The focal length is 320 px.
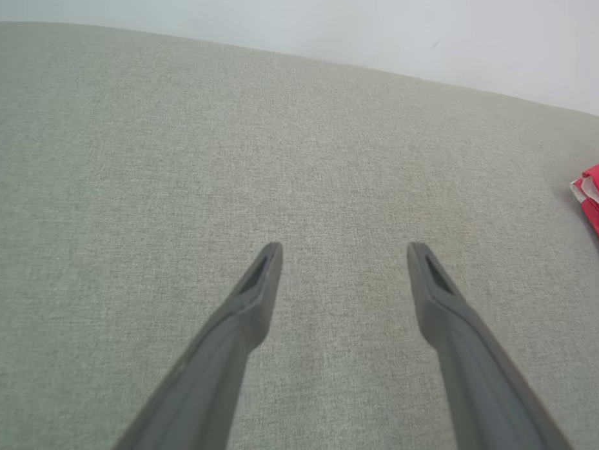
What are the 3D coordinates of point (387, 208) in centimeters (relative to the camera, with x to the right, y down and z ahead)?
(6.8, -1.3, 23.9)

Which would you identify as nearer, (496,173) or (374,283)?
(374,283)

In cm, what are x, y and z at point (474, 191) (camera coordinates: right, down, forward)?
(15.8, -3.0, 26.6)

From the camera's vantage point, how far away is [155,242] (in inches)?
7.95

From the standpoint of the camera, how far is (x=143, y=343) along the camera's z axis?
0.174 m

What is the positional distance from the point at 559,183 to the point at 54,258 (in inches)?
17.03

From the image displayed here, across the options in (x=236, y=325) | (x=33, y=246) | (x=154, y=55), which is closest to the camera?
(x=236, y=325)

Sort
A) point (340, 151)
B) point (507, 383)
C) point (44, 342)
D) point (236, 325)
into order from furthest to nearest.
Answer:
point (340, 151) → point (44, 342) → point (236, 325) → point (507, 383)

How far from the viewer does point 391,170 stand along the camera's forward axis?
26.3 cm

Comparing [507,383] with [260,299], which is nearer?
[507,383]

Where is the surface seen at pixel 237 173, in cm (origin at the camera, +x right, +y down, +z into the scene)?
(-4.5, -3.8, 23.9)

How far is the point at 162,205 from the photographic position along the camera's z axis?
0.217 metres

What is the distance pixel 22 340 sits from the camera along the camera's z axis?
0.169 metres

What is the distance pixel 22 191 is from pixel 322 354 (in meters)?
0.212

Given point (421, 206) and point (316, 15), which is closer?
point (421, 206)

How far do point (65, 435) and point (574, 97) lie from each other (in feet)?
3.098

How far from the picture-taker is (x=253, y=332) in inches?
3.41

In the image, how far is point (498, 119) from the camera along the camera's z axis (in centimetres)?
36.7

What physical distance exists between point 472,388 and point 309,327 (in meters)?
0.136

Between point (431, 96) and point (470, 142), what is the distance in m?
0.095

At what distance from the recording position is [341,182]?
247 millimetres

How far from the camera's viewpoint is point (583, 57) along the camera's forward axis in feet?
1.787

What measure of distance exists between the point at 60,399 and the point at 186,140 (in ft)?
0.581
